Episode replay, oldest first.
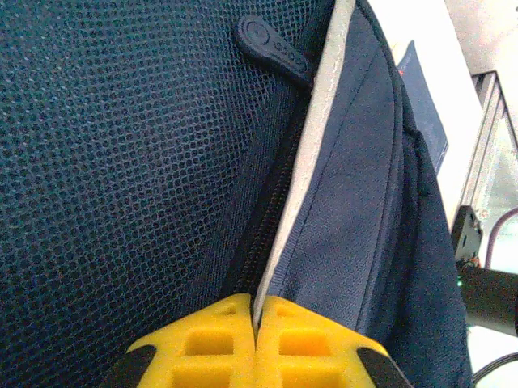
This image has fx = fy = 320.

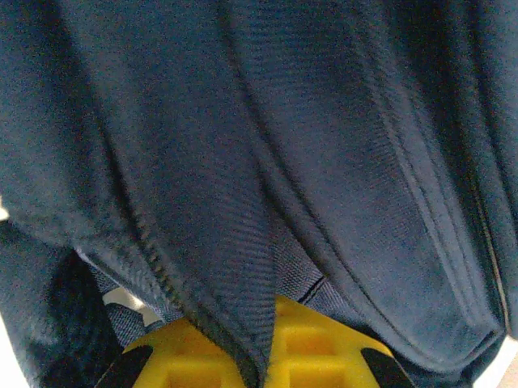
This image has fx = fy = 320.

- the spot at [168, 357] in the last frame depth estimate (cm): 6.0
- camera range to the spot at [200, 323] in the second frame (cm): 6.3
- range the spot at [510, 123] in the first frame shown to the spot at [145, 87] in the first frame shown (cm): 60.9
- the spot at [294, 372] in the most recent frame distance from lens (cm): 5.8
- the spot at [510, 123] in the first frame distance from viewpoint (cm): 50.5
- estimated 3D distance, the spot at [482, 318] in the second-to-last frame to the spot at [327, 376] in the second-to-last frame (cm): 35.2
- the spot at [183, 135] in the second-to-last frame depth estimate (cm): 10.6
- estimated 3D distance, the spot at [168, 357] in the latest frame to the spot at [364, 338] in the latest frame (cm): 4.0
